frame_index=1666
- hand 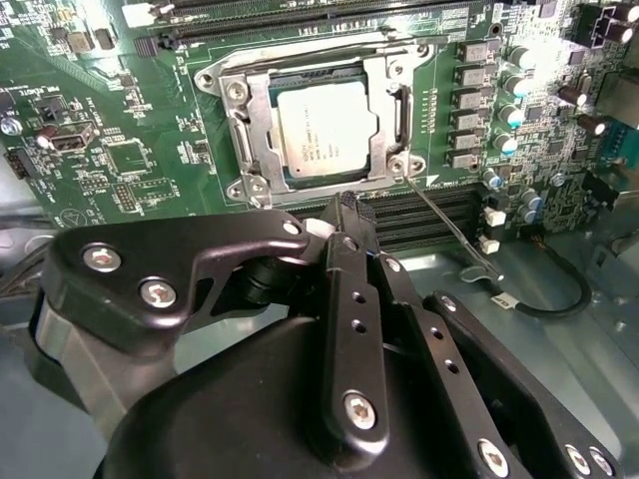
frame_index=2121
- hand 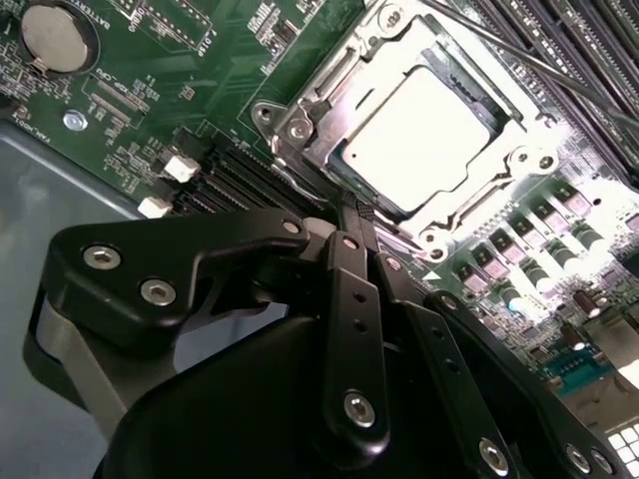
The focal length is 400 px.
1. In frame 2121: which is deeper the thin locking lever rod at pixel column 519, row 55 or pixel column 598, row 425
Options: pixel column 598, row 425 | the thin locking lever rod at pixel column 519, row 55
pixel column 598, row 425
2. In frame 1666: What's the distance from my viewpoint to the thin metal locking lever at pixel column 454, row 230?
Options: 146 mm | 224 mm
224 mm
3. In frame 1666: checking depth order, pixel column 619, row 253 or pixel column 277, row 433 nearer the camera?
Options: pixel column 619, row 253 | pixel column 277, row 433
pixel column 277, row 433
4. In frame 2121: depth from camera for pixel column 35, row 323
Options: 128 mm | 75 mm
75 mm
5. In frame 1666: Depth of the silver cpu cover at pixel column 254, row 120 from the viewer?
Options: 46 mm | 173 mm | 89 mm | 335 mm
173 mm
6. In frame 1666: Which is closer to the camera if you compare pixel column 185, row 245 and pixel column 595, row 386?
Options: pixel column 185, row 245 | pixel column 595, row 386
pixel column 185, row 245
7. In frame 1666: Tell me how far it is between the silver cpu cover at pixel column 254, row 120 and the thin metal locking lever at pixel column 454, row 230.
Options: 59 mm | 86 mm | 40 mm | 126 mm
126 mm
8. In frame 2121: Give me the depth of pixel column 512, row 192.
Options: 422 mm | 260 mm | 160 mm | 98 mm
160 mm
